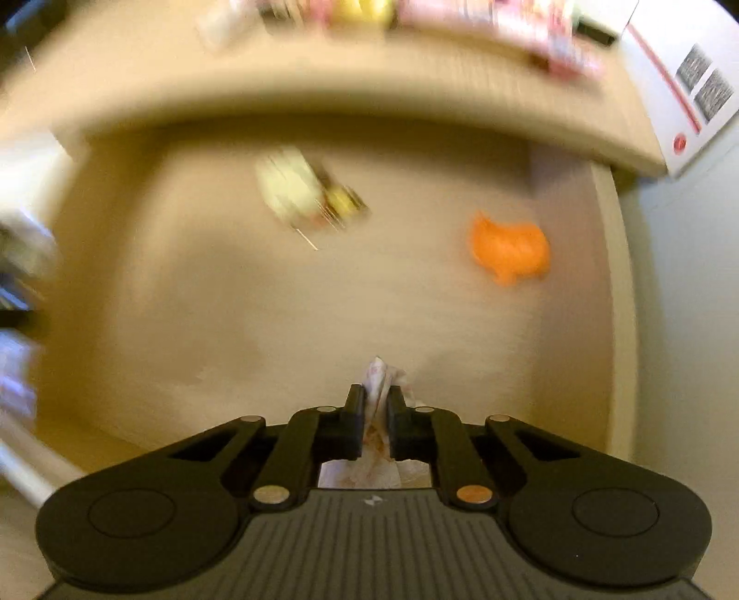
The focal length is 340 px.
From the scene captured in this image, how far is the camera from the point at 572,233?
183mm

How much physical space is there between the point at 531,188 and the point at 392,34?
0.170 meters

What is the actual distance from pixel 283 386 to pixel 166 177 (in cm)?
22.8

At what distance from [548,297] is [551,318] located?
0.050 feet

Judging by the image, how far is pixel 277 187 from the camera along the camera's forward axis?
9.39 inches

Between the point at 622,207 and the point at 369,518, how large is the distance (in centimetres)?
22.2

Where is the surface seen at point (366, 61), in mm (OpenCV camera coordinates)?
(-5, -130, 141)

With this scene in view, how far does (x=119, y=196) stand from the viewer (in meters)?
0.247

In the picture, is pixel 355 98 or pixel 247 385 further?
pixel 247 385

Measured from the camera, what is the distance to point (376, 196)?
0.253 meters

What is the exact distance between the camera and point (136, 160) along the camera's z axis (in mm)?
255

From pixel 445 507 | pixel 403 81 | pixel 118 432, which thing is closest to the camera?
pixel 445 507

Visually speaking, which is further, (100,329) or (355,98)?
(100,329)

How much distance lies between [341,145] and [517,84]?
0.167m

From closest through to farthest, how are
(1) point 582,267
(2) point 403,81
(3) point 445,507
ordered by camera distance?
1. (3) point 445,507
2. (2) point 403,81
3. (1) point 582,267

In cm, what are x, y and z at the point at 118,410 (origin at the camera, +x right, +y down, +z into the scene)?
(-21.2, 7.9, 21.4)

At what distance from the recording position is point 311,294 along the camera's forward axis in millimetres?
233

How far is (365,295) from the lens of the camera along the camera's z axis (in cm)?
23.4

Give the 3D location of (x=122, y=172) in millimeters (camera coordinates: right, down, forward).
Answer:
(-245, -138, 242)

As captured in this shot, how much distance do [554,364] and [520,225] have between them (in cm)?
11.5

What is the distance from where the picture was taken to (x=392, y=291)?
0.235 meters

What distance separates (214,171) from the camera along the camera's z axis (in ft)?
0.855
